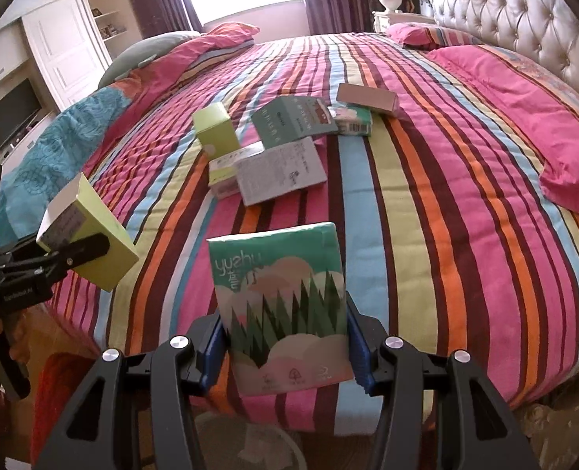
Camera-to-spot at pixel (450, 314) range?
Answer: Depth: 5.4 inches.
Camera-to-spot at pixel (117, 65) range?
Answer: I'd say 23.4 inches.
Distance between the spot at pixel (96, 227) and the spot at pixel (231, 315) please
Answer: It's about 5.3 inches.
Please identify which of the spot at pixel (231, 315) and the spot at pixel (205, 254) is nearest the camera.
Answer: Going with the spot at pixel (231, 315).
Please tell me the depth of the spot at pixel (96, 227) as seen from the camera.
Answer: Depth: 5.4 inches.
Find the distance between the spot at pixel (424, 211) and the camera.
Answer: Roughly 7.6 inches from the viewpoint.
